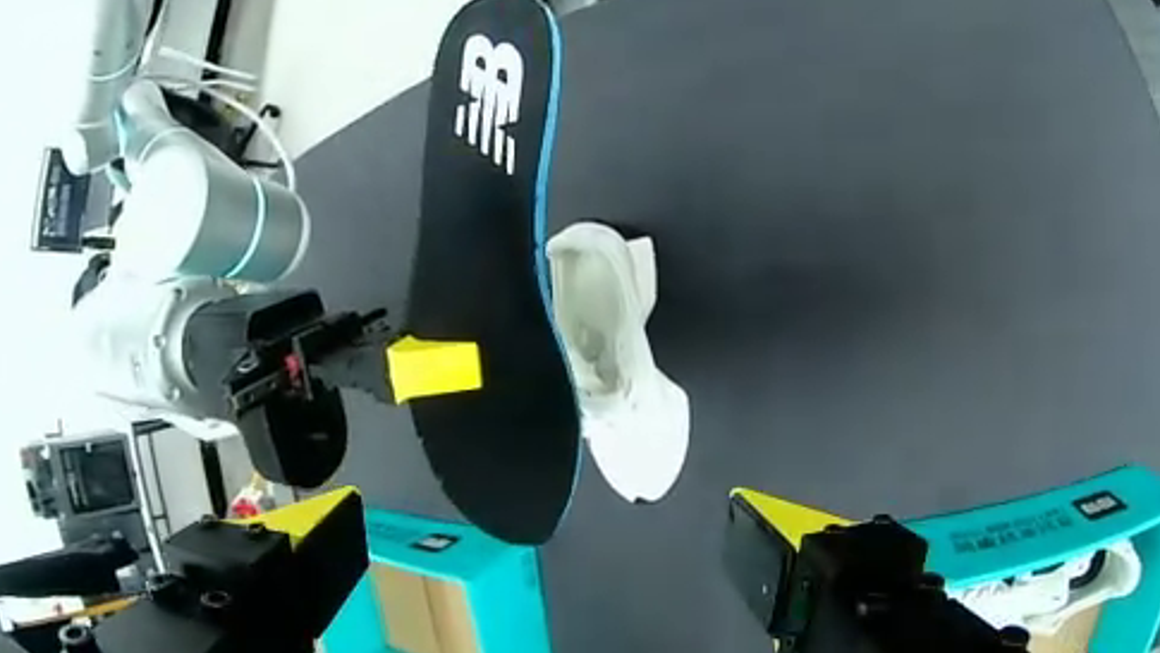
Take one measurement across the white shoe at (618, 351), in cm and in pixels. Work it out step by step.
Actual size ≈ 28.4 cm
Opposite edges: (589, 222), (652, 500)
Apparent size = √((652 - 589)² + (500 - 222)²) = 285 px
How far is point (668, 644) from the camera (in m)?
0.51
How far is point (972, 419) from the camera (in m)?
0.36
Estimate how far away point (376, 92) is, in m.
1.88
